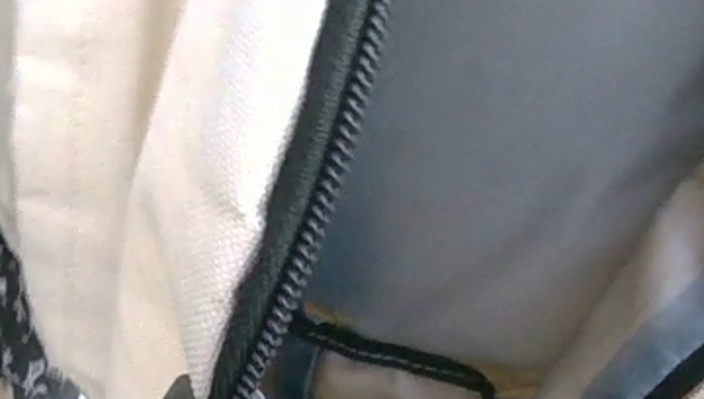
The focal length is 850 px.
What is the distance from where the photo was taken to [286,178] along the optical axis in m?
0.12

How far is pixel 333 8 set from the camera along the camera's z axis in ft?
0.40

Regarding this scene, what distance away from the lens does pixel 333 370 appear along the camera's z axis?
0.34 metres

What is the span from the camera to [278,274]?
4.60 inches

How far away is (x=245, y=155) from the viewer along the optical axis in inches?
4.78

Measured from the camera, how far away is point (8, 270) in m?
0.42

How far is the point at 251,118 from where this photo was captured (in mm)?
122

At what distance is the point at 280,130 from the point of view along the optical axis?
121 millimetres

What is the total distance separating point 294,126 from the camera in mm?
121
